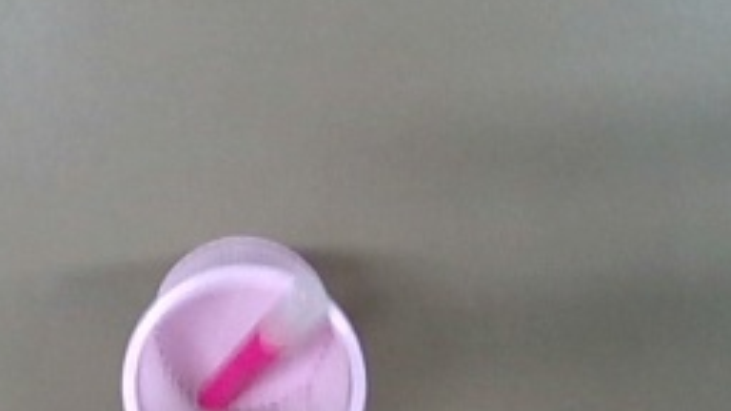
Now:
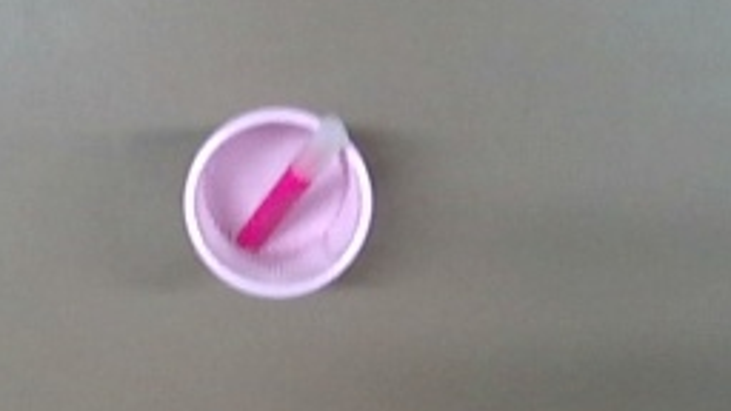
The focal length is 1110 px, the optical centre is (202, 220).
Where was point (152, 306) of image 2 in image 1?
out of view
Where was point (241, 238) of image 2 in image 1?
[200, 404]
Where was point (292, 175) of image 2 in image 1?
[258, 343]
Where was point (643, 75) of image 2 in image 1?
[692, 171]
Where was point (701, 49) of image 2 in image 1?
out of view
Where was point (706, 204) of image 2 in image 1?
out of view
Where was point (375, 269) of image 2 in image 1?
out of view
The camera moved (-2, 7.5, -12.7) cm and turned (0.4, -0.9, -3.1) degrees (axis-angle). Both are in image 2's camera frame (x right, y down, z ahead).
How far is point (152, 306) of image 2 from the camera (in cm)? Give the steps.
In image 1: out of view, so can't triangulate
Depth: about 64.3 cm
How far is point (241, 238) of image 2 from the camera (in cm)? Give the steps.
In image 1: (200, 404)
Lens distortion: small
Corrected for the turn = (200, 404) rotated by (-0.4, 0.9, 3.1) degrees = (207, 412)
Shift in y = 412 - 238 = 174 px
Pixels from centre = 412 - 220 = 192 px
Depth = (focal length * move down - pixels from centre * move ahead) / shift = (1110 * 7.5 - 192 * (-12.7)) / 174 = (8325 - (-2438.4)) / 174 = 10763.4 / 174 = 61.9 cm
